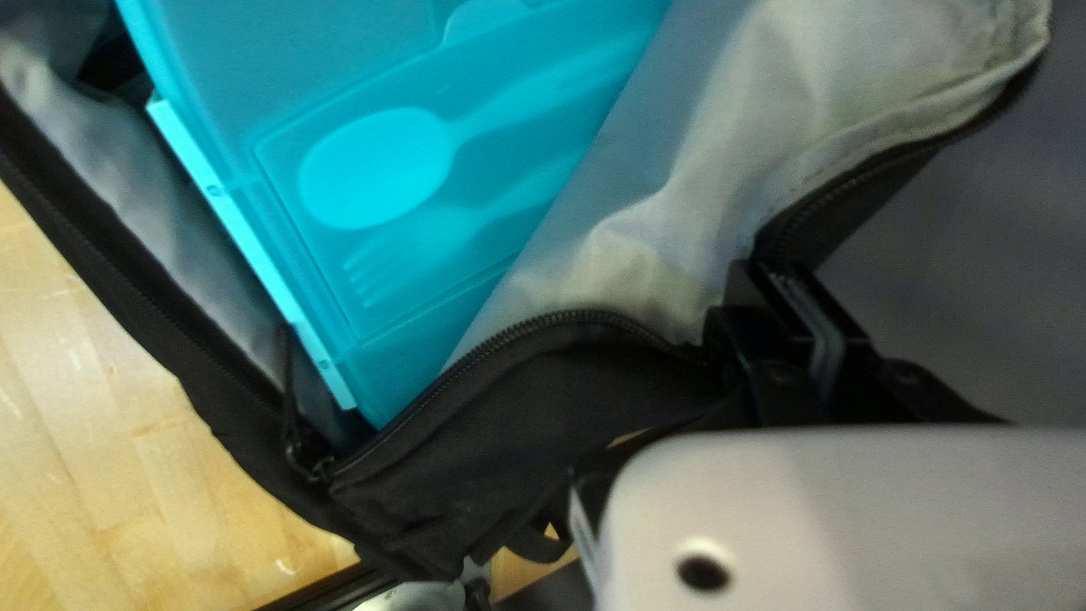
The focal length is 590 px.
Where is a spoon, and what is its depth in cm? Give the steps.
Position in the image: (374, 169)
Opposite edges: (302, 199), (635, 59)
Apparent size = √((635 − 302)² + (199 − 59)²) = 361 px
Actual size ≈ 12.9 cm
Distance = focal length × actual size / apparent size = 590 × 12.9 / 361 = 21.1 cm
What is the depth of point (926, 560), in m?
0.065
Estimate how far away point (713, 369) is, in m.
0.151
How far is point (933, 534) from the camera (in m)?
0.068
